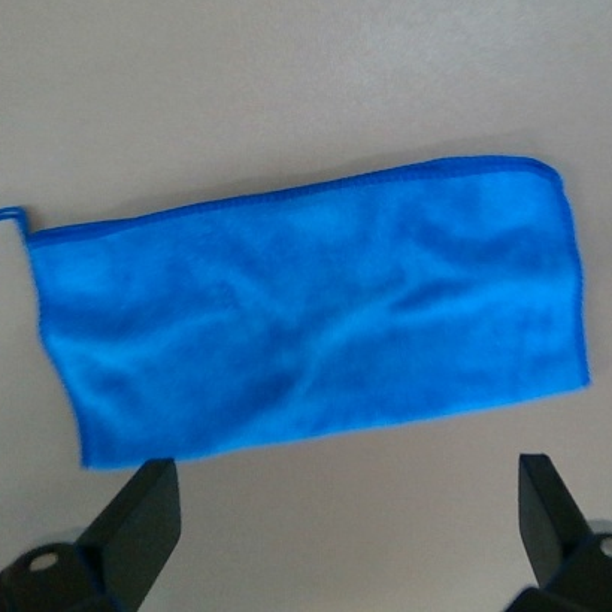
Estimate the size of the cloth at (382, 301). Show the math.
Actual size ≈ 30.2 cm
Edge pixels: (42, 340), (581, 279)
Apparent size = √((581 − 42)² + (340 − 279)²) = 542 px
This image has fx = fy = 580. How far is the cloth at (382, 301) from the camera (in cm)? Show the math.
Distance = focal length × actual size / apparent size = 580 × 30.2 / 542 = 32.3 cm
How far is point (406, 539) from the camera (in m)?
0.36
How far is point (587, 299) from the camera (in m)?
0.33
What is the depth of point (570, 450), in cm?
35.0
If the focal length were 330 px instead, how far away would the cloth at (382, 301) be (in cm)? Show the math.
Distance = focal length × actual size / apparent size = 330 × 30.2 / 542 = 18.4 cm
